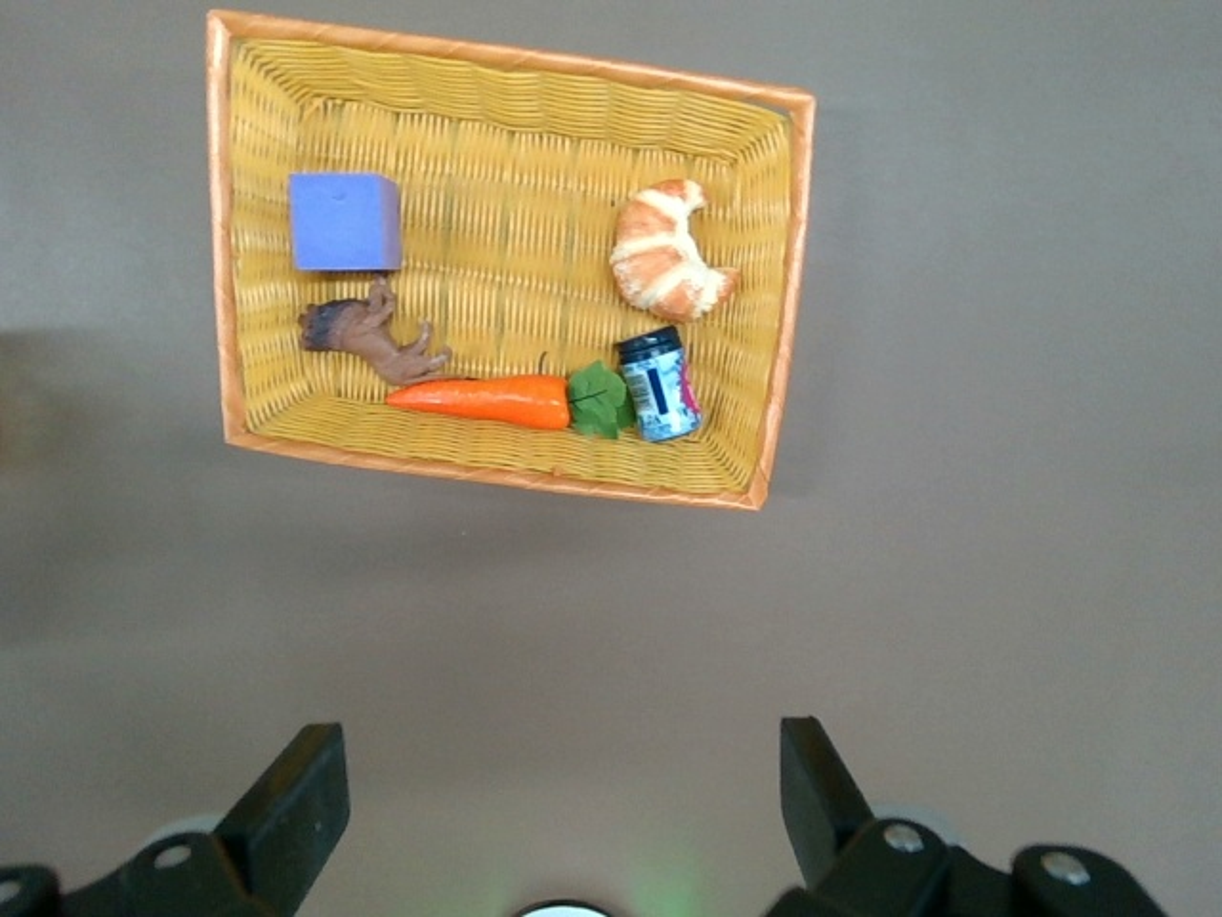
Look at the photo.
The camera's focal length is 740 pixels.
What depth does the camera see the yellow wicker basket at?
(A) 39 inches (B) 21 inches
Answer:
(B)
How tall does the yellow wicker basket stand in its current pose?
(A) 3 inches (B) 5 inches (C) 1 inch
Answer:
(A)
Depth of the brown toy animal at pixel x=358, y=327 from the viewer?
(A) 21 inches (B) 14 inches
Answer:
(A)
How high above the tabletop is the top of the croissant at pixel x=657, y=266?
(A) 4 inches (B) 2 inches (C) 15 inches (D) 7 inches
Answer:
(B)
